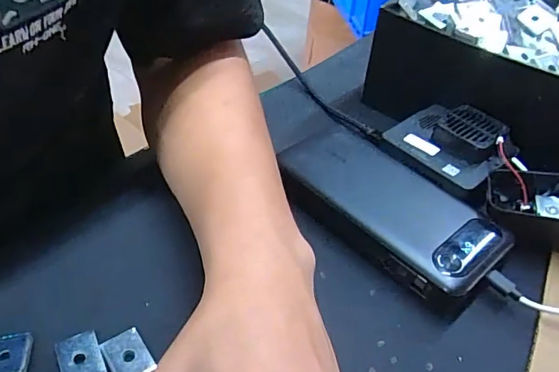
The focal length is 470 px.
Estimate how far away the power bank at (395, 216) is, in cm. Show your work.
Edges: (292, 145), (484, 277)
Physical span ≈ 16.0 cm
Apparent span = √((484 − 292)² + (277 − 145)²) = 233 px
Distance from the camera = focal length × physical span / apparent span = 470 × 16.0 / 233 = 32.3 cm
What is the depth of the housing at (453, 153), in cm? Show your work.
Edges: (395, 124), (484, 182)
Physical span ≈ 7.7 cm
Apparent span = √((484 − 395)² + (182 − 124)²) = 106 px
Distance from the camera = focal length × physical span / apparent span = 470 × 7.7 / 106 = 34.1 cm
